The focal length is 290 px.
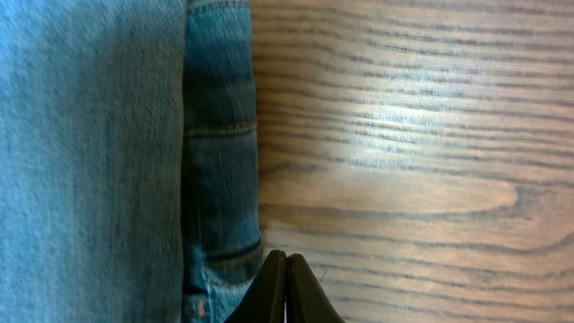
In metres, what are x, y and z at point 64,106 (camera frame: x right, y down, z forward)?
(-0.055, -0.014, 0.071)

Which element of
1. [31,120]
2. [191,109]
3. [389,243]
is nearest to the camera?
[31,120]

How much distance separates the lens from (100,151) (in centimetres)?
7.4

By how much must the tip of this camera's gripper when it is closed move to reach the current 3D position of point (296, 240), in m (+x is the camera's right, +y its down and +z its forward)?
(0.004, -0.003, 0.020)

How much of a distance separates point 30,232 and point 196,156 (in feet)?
0.15

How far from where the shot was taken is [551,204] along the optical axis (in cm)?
10.5

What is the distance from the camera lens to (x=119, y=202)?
0.08 metres

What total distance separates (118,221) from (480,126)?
0.12 meters

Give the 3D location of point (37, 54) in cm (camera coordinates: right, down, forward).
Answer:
(-6.0, -2.6, 6.9)

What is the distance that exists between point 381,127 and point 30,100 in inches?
4.06

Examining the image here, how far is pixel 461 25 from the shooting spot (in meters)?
0.10

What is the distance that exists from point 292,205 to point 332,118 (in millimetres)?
36

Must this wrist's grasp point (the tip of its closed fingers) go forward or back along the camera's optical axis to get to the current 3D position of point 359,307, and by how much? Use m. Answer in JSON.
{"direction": "forward", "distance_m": 0.023}

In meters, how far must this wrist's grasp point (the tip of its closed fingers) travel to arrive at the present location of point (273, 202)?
0.03

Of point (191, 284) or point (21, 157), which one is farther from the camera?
point (191, 284)

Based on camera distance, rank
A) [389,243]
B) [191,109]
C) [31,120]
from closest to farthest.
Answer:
[31,120] → [191,109] → [389,243]

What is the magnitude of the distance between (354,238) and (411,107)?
0.05 meters

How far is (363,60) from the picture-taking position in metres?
0.10

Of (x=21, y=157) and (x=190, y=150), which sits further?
(x=190, y=150)

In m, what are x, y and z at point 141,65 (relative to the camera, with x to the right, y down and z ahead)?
(-0.038, -0.025, 0.075)

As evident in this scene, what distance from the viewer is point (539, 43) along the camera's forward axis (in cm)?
9.7

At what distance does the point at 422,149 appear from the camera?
0.348ft

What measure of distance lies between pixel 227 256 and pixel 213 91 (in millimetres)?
57

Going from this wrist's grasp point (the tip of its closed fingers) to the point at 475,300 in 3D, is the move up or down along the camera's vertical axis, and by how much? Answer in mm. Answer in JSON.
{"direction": "down", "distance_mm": 21}

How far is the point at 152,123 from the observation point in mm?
78

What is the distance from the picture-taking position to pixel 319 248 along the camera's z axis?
116 mm

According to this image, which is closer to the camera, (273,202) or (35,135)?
(35,135)
